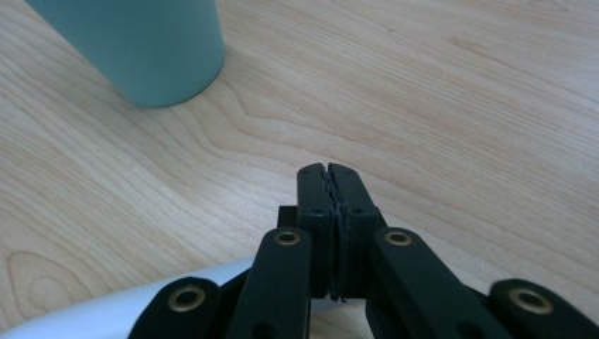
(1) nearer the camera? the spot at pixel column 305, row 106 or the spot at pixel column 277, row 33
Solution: The spot at pixel column 305, row 106 is closer.
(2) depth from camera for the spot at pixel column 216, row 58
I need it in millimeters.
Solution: It's about 174 mm away.
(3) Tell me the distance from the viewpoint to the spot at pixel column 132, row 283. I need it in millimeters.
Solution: Approximately 128 mm.
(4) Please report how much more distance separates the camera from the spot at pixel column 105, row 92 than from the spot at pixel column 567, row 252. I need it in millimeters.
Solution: Roughly 59 mm.
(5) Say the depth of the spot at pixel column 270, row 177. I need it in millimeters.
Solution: It's roughly 147 mm from the lens.
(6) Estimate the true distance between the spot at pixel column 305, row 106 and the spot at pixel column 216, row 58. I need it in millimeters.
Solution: It comes to 59 mm.
